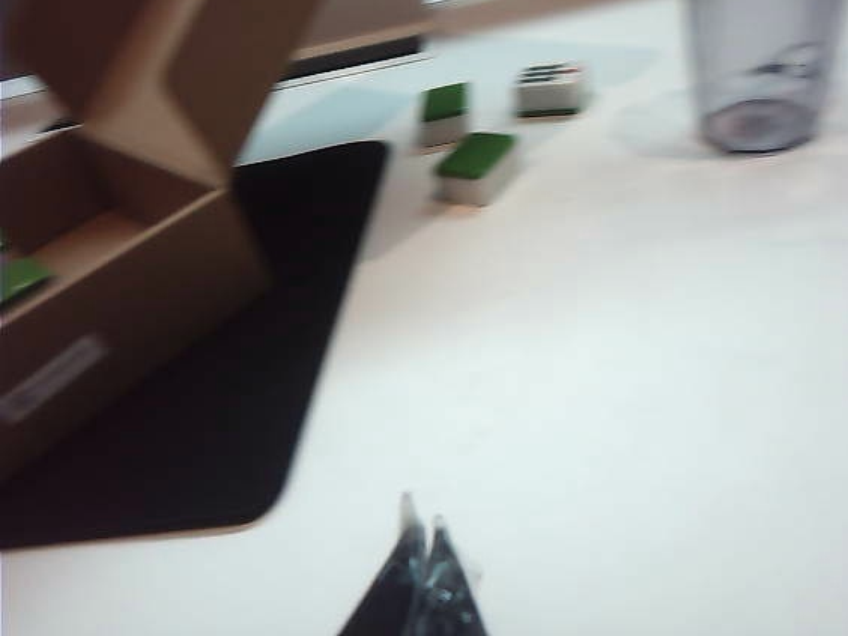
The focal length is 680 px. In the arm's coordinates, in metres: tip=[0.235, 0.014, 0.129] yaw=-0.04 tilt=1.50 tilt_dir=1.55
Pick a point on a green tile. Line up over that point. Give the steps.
Green tile: at (18, 280)
Spot straight below the gripper: below the image
Offset right in the image ≈ -0.232 m
Offset up in the image ≈ 0.197 m
Image right, in the arm's axes = (cos(yaw), sin(yaw)) = (cos(-0.04), sin(-0.04)) = (0.999, -0.040)
Image up, in the arm's axes = (-sin(yaw), cos(yaw)) = (0.040, 0.999)
Move = offset right · image right + offset up · image up = -0.232 · (0.999, -0.040) + 0.197 · (0.040, 0.999) = (-0.224, 0.206) m
New position = tip + move = (0.235, 0.014) + (-0.224, 0.206) = (0.011, 0.220) m
Distance to move = √((-0.224)² + 0.206²) = 0.304 m
Lined up before the move (within 0.02 m)? 0.304 ≥ 0.02, so no
